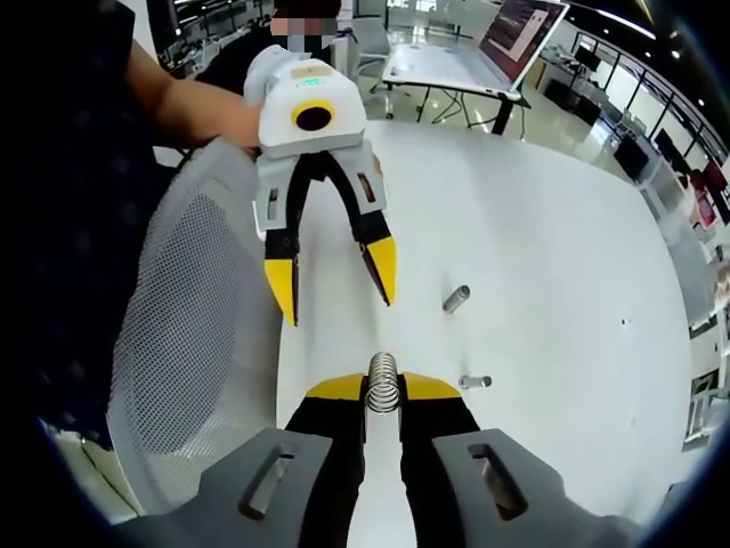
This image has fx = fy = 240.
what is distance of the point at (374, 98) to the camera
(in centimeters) 198.6 cm.
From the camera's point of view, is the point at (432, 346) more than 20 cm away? Yes.
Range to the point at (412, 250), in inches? 12.7 in.
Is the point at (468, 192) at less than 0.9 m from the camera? Yes.
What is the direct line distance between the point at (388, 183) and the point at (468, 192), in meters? 0.138 m.
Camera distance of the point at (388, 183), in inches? 15.0 in.
